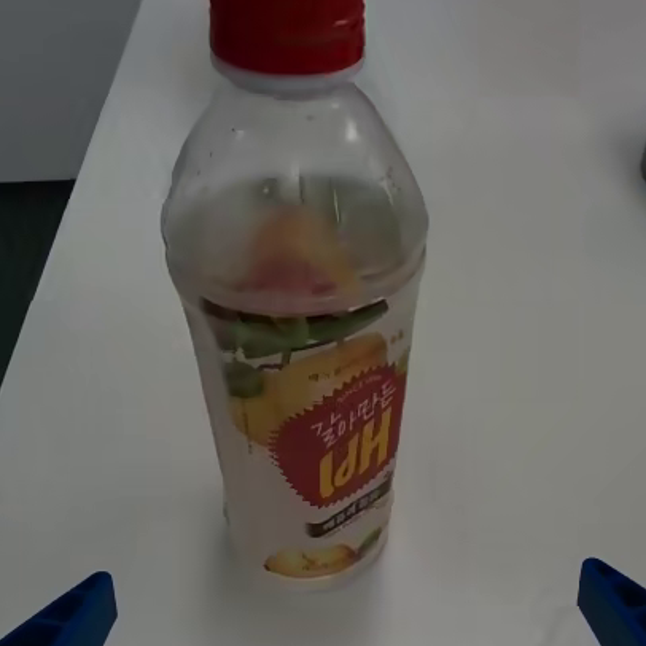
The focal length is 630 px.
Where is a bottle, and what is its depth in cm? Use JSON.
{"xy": [295, 249], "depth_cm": 13.2}
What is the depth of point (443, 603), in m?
0.24
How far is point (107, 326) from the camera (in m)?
0.34
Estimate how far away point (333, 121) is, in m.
0.13
